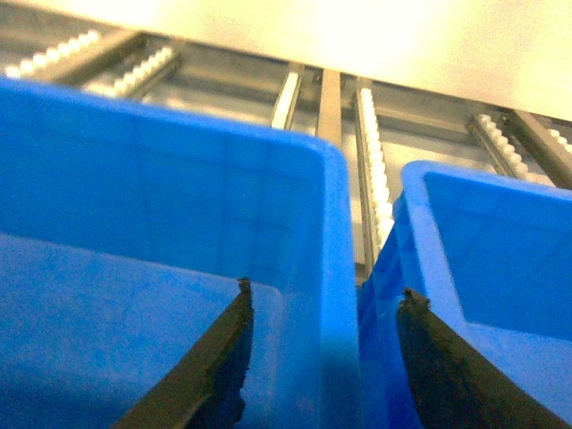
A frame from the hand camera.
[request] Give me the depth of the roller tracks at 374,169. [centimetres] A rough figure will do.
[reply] The distance from the camera to the roller tracks at 374,169 is 61 centimetres.
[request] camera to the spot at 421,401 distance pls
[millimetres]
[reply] From the lens, the spot at 421,401 is about 85 millimetres away.
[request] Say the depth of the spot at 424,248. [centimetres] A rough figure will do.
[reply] The spot at 424,248 is at a depth of 19 centimetres.
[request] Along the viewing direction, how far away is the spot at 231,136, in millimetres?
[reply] From the lens, the spot at 231,136 is about 238 millimetres away.
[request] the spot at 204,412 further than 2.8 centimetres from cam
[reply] yep
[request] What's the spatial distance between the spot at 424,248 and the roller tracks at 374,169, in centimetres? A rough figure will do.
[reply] The spot at 424,248 and the roller tracks at 374,169 sit about 44 centimetres from each other.
